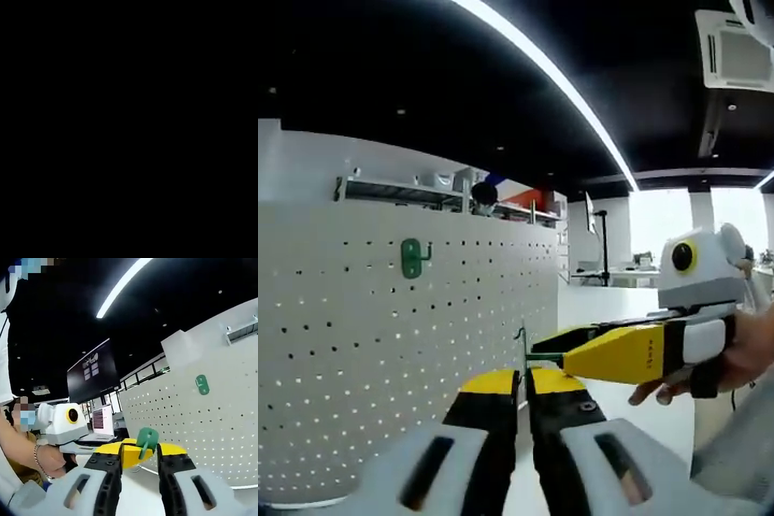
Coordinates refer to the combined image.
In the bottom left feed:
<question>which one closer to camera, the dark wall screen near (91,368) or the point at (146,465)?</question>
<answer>The point at (146,465) sits closer.</answer>
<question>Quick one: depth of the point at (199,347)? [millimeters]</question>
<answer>Its depth is about 2235 mm.</answer>
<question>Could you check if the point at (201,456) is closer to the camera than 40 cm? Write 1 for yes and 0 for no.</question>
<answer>1</answer>
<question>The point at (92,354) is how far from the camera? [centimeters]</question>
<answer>It's 79.7 cm away.</answer>
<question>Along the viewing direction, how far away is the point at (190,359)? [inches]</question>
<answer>Approximately 94.0 in.</answer>
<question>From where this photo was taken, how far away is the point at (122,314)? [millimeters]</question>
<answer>I'd say 2078 mm.</answer>
